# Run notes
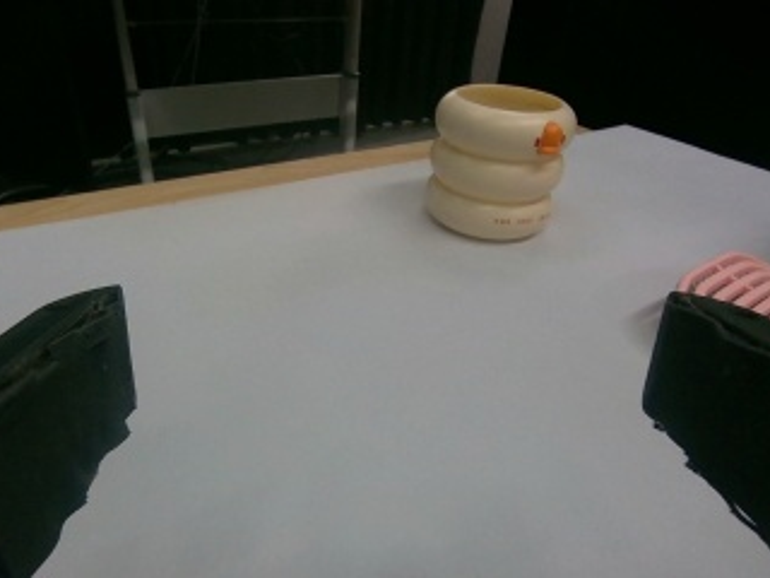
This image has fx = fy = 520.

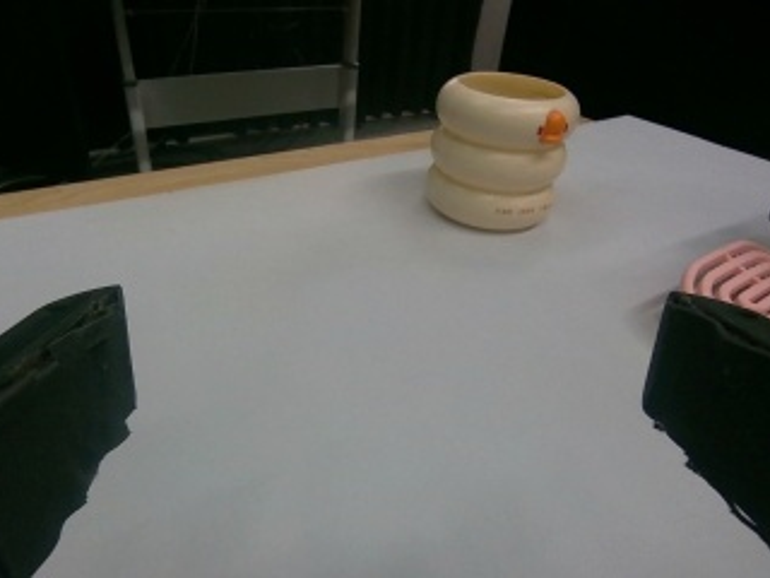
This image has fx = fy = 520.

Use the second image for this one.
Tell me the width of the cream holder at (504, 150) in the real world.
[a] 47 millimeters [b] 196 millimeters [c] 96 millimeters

c

